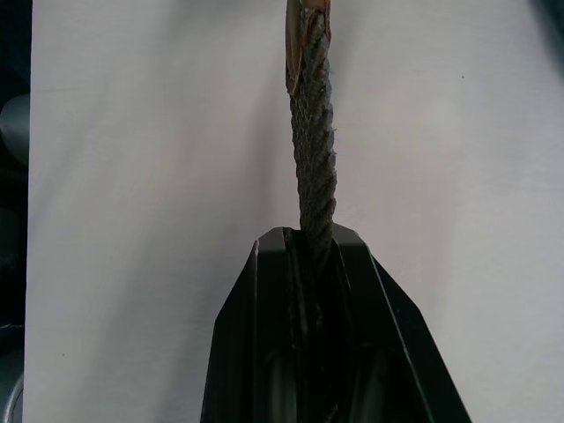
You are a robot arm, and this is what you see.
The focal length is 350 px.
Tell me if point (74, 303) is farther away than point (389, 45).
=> No
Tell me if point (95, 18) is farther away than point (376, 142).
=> Yes
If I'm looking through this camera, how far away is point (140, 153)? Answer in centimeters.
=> About 17 centimetres
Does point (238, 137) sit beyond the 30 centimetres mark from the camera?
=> No
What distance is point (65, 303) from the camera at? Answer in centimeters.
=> About 15 centimetres
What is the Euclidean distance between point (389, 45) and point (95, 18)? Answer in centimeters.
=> About 17 centimetres
